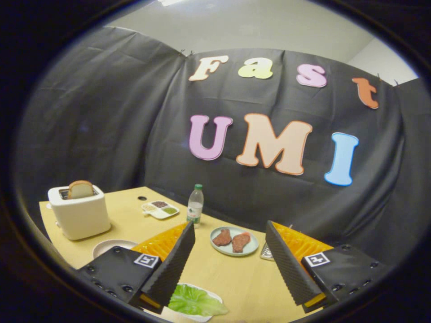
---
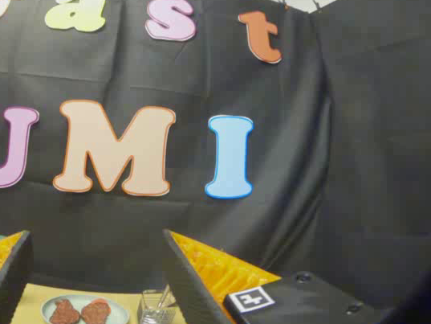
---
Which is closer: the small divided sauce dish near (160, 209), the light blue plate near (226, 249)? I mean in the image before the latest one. the light blue plate
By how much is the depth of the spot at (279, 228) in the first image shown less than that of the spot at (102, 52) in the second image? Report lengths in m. 0.615 m
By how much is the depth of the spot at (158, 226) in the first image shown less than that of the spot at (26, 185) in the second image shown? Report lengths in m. 0.096 m
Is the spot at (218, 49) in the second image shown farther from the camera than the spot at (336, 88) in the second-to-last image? yes
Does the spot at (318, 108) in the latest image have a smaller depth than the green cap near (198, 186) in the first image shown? no
